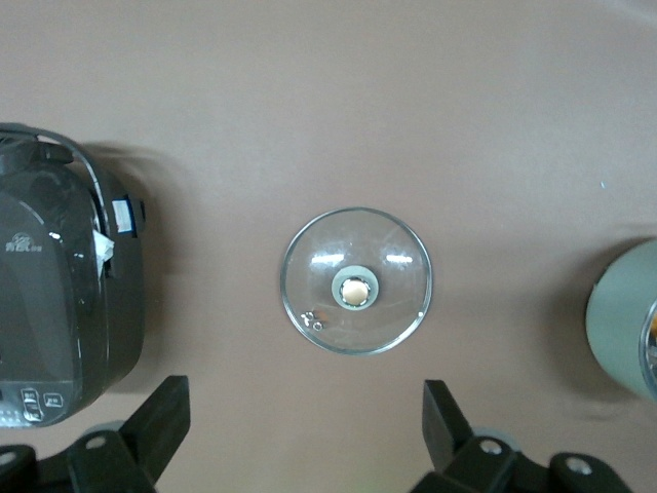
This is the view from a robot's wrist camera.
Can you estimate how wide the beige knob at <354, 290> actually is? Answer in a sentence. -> From the image, the width of the beige knob at <354, 290> is estimated at 4.0 centimetres.
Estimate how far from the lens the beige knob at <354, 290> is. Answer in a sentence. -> From where the picture was taken, the beige knob at <354, 290> is about 58.0 centimetres away.
